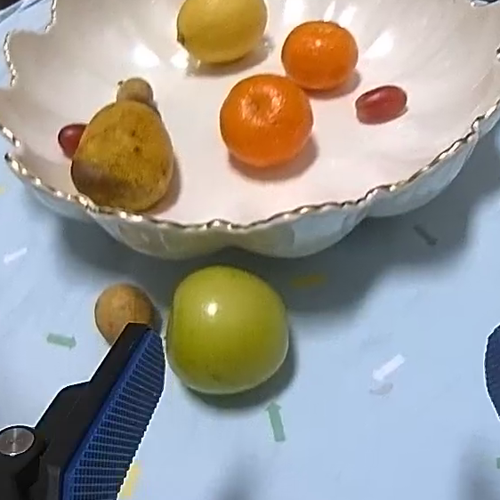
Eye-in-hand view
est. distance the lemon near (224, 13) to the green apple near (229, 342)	212 mm
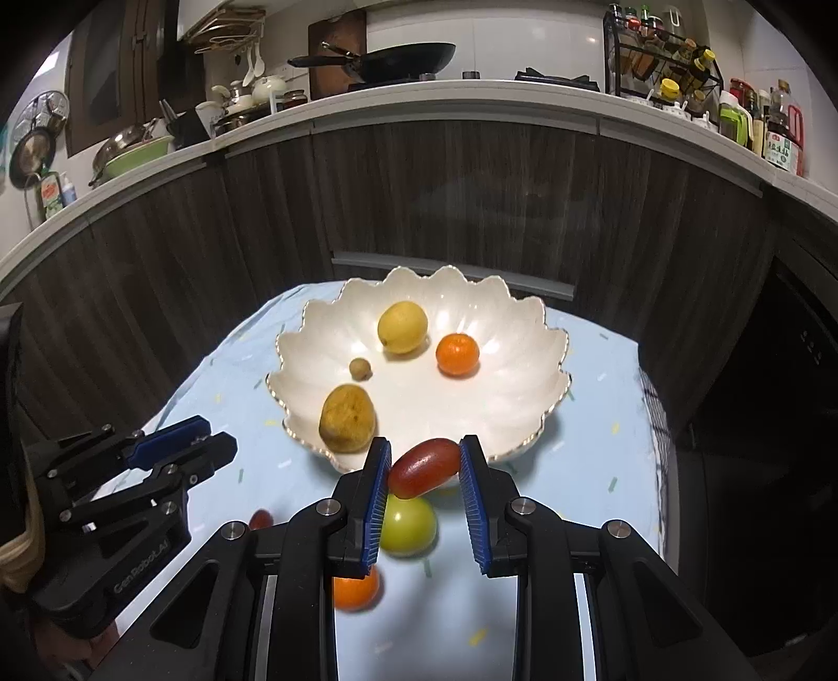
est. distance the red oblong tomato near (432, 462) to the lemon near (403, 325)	243 mm
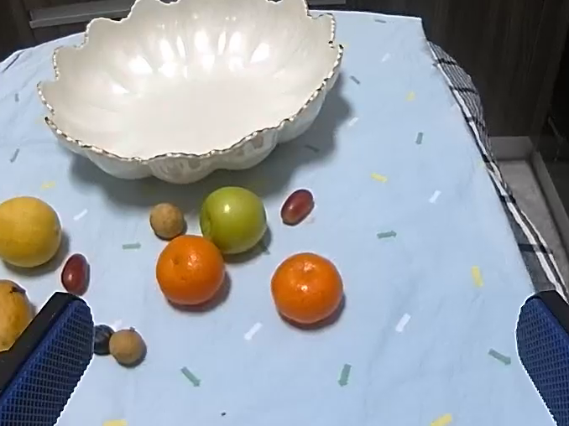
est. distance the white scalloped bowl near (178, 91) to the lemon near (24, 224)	226 mm
